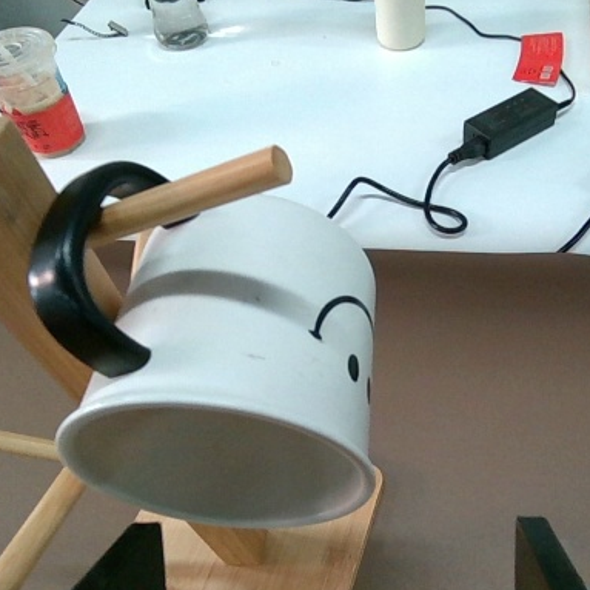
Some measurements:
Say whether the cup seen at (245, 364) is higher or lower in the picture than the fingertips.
higher
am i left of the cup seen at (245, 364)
no
